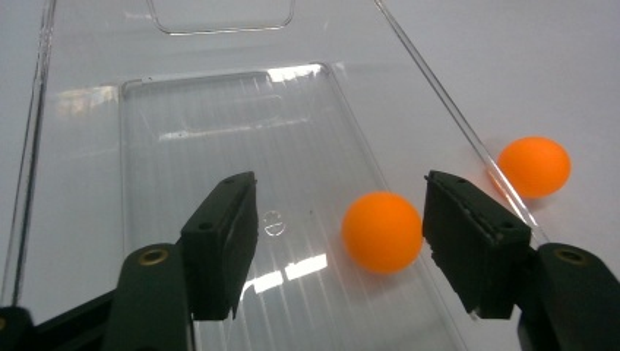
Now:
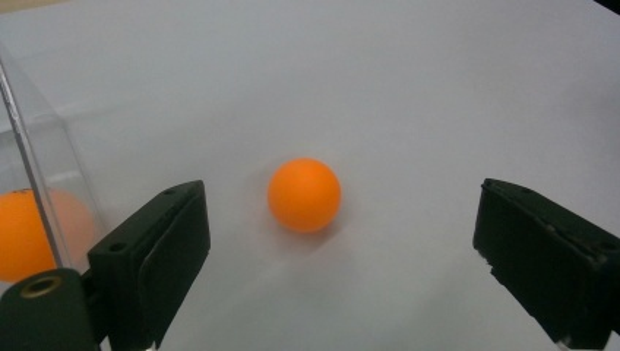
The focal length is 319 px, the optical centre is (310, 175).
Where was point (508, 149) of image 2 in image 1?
out of view
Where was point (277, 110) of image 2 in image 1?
[485, 101]
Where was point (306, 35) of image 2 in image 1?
[504, 46]
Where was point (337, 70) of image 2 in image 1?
[532, 81]
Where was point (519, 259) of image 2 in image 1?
on the gripper
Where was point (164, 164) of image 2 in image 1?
[402, 120]
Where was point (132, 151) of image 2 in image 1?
[378, 104]
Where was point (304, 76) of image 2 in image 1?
[506, 80]
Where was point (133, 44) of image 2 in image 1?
[369, 25]
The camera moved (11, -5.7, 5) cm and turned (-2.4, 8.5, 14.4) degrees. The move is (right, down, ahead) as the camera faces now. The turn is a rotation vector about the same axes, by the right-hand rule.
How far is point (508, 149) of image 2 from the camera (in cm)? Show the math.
Same point in image 1: out of view, so can't triangulate
Depth by eye ≈ 24.3 cm
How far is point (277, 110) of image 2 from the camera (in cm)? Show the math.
Same point in image 1: (485, 101)
Lens distortion: small
Corrected for the turn = (485, 101) rotated by (2.4, -8.5, -14.4) degrees = (406, 58)
Parallax in x = 406 − 277 = 129 px
Pixels from centre = 406 − 310 = 96 px
Depth = (focal length × move right − pixels from centre × move ahead) ÷ parallax = (319 × 11 − 96 × 5) ÷ 129 = (3509 − 480) ÷ 129 = 3029 ÷ 129 = 23.5 cm
